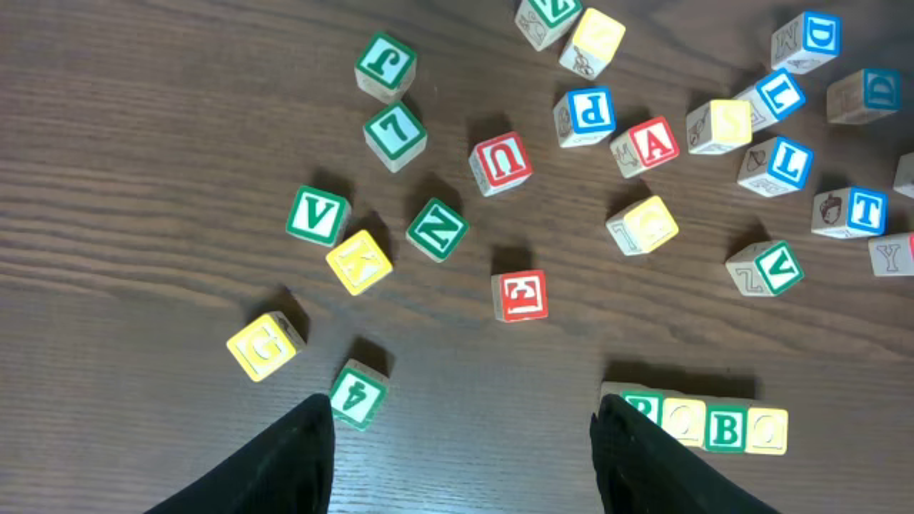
Which way across the photo must the yellow block at pixel x=360, y=263 be dragged so that it reaches the red-lettered cube at pixel x=500, y=162? Answer right or left. Answer: right
hey, in this photo is the yellow-faced wooden cube at pixel x=267, y=343 on the left or right side of the green block at pixel x=436, y=233? Answer: left
In the image, should the green block at pixel x=436, y=233 move up or down to reach the yellow-faced wooden cube at pixel x=267, y=343? Answer: down
On screen, relative to the red-lettered cube at pixel x=500, y=162, is the yellow-faced wooden cube at pixel x=267, y=343 up or down? Answer: down
